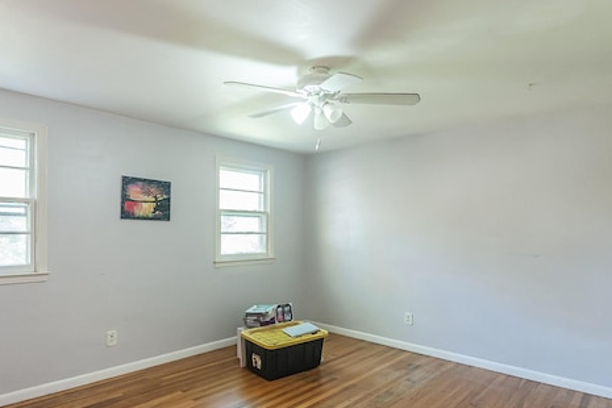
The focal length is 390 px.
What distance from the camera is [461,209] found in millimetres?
4067

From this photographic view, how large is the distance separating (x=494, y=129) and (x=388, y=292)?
6.64 feet

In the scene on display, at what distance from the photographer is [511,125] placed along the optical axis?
3805 millimetres

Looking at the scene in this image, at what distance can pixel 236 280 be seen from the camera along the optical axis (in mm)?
4413

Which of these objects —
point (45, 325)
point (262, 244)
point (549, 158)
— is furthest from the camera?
point (262, 244)

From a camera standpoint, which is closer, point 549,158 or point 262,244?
point 549,158

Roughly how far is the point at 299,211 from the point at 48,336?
128 inches

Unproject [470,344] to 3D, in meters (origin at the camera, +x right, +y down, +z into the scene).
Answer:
(1.64, 1.41, 3.91)

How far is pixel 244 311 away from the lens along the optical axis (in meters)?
4.46

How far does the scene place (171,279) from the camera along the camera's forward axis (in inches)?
150

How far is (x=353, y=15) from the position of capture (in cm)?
194

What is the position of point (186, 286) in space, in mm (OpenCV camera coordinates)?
(-1262, 866, 3928)

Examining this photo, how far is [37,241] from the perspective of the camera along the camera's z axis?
115 inches

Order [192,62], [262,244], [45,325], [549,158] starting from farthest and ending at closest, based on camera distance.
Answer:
[262,244], [549,158], [45,325], [192,62]

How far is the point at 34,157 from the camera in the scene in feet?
9.71

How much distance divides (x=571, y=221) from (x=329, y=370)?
249cm

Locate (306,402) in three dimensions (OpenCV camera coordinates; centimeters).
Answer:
(0, 155, 292)

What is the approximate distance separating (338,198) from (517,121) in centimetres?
209

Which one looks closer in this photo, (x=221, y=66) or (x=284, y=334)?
(x=221, y=66)

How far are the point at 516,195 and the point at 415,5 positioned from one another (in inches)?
98.6

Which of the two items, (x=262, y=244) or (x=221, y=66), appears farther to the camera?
(x=262, y=244)

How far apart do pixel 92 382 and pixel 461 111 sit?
3.97 metres

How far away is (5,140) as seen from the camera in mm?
2871
